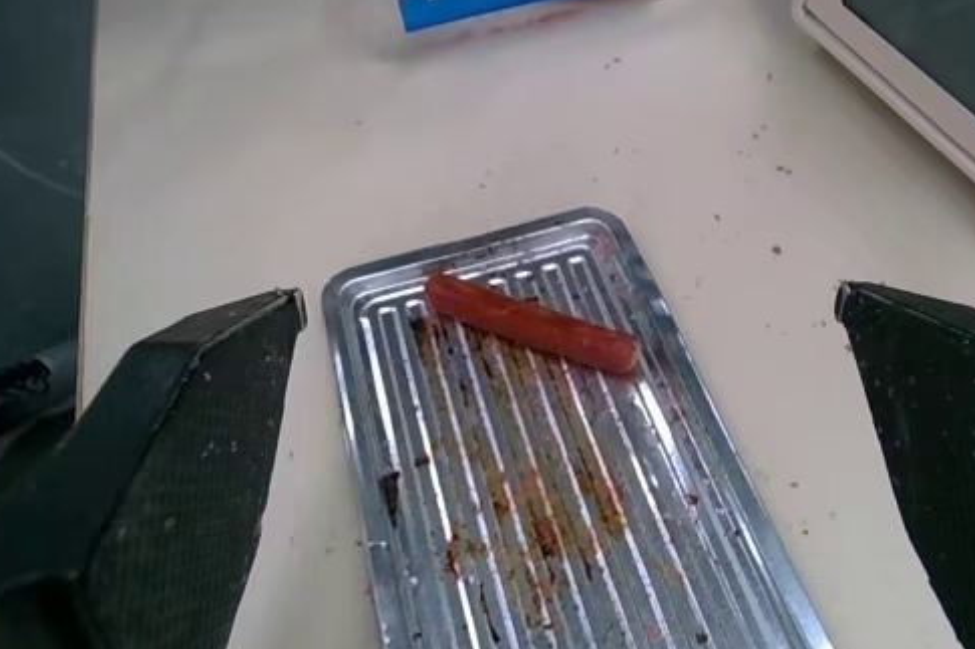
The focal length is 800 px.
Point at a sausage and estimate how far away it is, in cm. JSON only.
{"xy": [521, 322], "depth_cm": 31.5}
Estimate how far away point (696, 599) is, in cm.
26.1
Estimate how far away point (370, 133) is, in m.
0.407
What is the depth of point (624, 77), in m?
0.432
